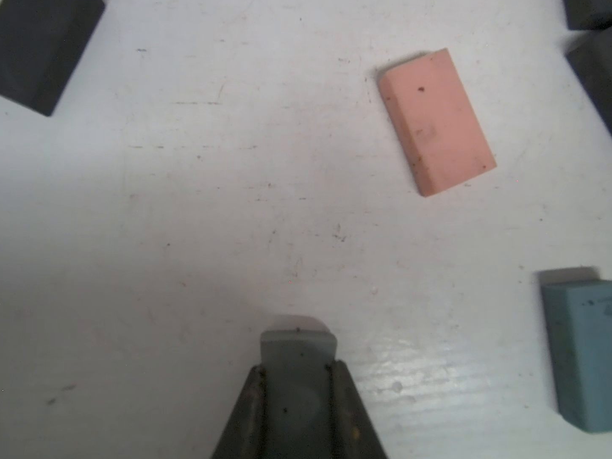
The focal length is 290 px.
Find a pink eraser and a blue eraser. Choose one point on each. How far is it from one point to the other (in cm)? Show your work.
Pink eraser: at (438, 121), depth ≈ 9.8 cm
Blue eraser: at (597, 354), depth ≈ 9.5 cm
Difference in the image plane ≈ 9.0 cm
Depth difference = 9.8 - 9.5 = 0.3 cm
Straight-line distance = √(difference in the image plane² + depth difference²) = √(9.0² + 0.3²) = 9.0 cm
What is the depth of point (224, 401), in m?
0.10
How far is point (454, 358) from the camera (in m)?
0.10
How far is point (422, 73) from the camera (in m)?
0.10
